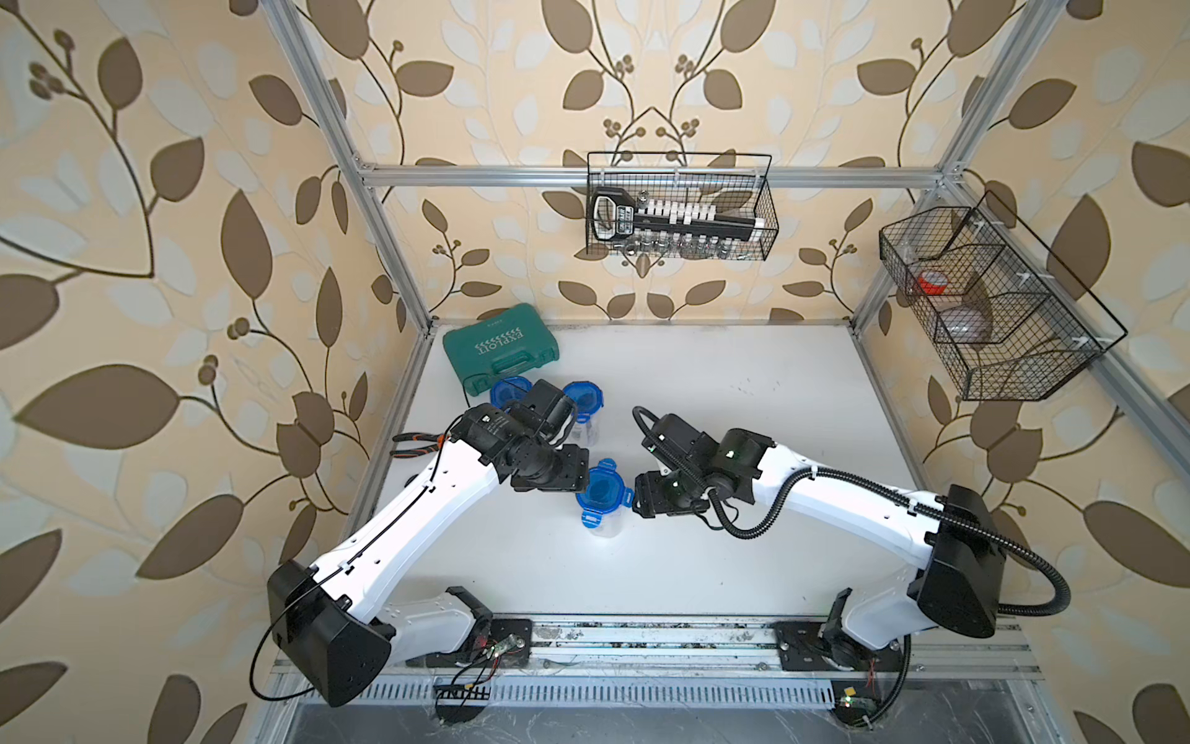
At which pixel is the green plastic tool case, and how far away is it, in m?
(515, 341), 1.132 m
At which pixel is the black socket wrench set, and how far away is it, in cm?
(646, 225), 87.3 cm
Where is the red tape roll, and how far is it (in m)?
(932, 282), 0.827 m
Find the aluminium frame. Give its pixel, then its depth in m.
(370, 182), 0.952 m
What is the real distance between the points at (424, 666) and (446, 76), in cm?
100.5
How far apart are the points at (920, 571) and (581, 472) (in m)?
0.422
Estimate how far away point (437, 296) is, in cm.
122.1
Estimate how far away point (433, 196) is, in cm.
99.9
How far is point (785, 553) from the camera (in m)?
0.832
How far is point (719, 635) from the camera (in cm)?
76.9
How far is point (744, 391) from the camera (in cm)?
110.1
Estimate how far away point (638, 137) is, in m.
0.894
